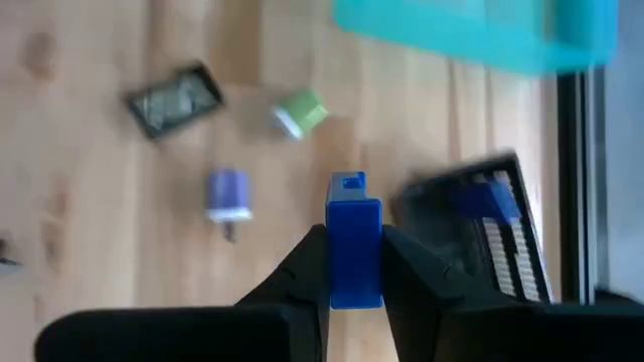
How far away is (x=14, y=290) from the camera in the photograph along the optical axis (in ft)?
0.708

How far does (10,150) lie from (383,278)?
0.267m

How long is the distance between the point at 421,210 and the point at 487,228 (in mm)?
67

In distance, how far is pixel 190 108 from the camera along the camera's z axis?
24.1 cm

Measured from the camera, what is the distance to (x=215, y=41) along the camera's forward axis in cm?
25.9

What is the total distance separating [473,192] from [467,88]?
0.117 meters

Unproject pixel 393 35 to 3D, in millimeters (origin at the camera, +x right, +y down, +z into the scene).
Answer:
(58, -130, 289)

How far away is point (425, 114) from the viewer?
1.015ft

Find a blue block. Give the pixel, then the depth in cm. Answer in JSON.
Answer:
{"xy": [353, 239], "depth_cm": 9.6}

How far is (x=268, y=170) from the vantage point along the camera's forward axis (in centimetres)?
26.7

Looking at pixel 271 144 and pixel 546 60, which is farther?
pixel 546 60

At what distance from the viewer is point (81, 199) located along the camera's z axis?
0.750 feet

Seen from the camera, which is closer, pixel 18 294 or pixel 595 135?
pixel 18 294

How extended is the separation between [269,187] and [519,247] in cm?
22.2

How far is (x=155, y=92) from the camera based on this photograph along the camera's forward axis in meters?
0.234

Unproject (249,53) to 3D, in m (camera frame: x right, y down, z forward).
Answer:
(-0.065, -0.104, 0.266)

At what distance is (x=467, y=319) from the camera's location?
50 millimetres

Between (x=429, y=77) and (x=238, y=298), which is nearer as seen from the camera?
(x=238, y=298)
